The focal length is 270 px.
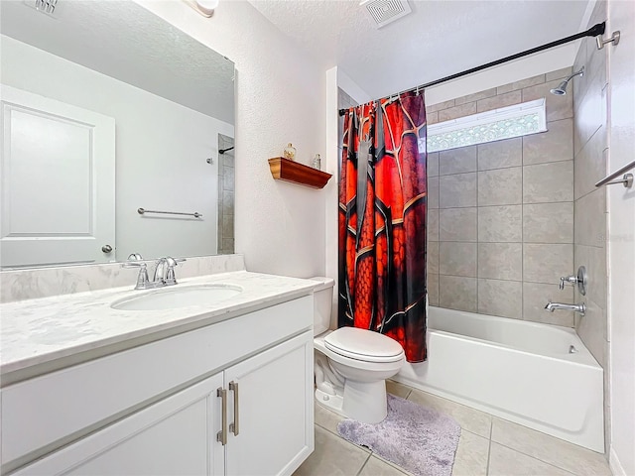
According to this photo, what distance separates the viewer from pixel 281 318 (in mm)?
938

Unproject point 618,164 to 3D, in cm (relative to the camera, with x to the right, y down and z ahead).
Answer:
(123, -30, 109)

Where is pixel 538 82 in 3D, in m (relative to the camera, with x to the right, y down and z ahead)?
(1.61, -1.13, 1.93)

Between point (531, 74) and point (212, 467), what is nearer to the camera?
point (212, 467)

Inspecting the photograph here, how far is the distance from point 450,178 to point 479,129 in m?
0.43

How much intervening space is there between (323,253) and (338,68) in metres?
1.45

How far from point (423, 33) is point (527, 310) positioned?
6.73 feet

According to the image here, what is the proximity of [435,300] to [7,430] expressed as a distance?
8.06ft

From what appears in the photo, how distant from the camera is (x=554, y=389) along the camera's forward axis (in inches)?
52.4

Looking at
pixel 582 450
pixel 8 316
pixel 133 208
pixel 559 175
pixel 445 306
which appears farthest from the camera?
pixel 445 306

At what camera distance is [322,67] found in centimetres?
204

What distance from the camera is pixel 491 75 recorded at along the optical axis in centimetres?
210

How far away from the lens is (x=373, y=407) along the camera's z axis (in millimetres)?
1435

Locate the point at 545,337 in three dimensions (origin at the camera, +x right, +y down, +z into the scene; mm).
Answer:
(1552, 680, 1812)

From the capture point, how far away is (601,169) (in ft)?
4.18

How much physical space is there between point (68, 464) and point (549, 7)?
2671 millimetres

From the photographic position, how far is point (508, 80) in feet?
6.70

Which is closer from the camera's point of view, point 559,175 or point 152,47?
point 152,47

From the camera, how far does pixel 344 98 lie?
217 cm

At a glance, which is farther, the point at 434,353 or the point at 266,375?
the point at 434,353

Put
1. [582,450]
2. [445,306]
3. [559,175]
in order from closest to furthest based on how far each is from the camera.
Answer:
[582,450]
[559,175]
[445,306]

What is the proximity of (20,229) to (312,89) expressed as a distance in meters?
1.80

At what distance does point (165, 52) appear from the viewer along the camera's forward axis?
1169mm
